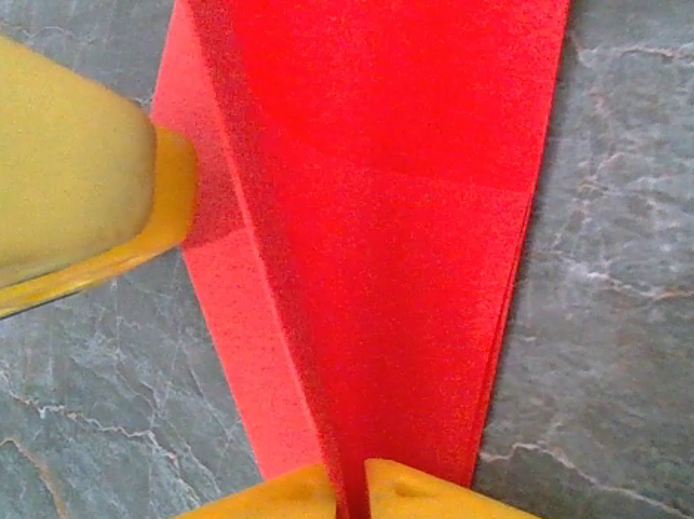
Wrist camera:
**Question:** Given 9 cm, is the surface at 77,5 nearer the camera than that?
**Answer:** Nope.

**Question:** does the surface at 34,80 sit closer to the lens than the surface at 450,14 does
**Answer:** Yep.

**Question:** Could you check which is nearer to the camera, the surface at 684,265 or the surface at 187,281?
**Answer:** The surface at 684,265.

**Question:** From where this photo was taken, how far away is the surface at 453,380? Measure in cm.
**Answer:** 8.8 cm.

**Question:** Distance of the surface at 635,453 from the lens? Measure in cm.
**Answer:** 7.3 cm.

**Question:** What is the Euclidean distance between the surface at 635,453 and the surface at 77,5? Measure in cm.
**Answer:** 17.9 cm.

